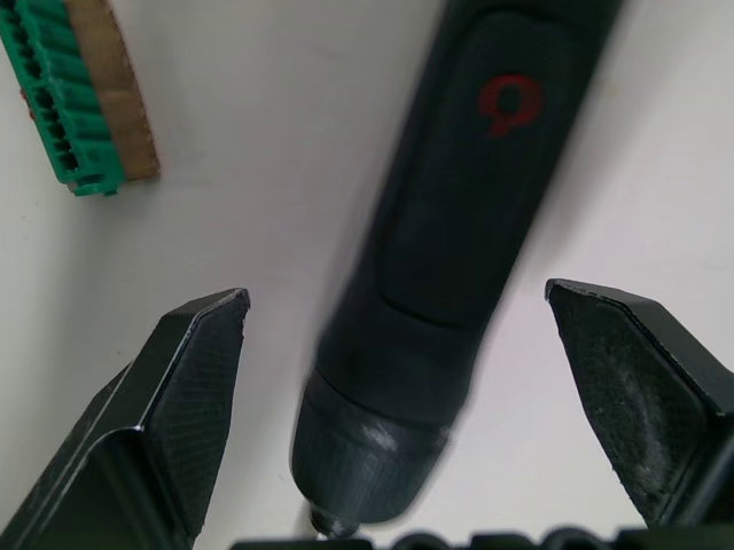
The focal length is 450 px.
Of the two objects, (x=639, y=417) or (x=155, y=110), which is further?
(x=155, y=110)

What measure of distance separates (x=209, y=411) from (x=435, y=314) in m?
0.047

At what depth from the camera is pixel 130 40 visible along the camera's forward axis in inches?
4.58

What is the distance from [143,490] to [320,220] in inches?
3.04

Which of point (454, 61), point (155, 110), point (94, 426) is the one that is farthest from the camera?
point (155, 110)

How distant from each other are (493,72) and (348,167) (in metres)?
0.048

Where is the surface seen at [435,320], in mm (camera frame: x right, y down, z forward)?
(14, 10, 92)

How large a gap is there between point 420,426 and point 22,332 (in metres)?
0.128

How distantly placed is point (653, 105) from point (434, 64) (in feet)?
0.180

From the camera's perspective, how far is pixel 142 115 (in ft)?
0.395

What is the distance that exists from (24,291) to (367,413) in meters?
0.114

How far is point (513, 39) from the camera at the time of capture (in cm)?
8.3

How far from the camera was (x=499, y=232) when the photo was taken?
8.4cm

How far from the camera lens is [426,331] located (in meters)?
0.093

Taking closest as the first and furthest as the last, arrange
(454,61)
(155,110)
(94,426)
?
(94,426), (454,61), (155,110)

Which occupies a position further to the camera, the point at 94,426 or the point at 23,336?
the point at 23,336

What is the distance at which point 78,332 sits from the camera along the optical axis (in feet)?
0.451

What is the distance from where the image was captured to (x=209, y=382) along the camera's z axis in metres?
0.080

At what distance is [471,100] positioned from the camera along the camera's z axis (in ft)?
0.265

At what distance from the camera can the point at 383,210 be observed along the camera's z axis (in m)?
0.094

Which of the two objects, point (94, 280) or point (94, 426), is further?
point (94, 280)

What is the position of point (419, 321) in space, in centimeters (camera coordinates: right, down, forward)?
(1.1, 1.1, 9.3)

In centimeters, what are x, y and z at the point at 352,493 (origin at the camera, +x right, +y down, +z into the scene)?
(-0.3, 4.9, 9.7)
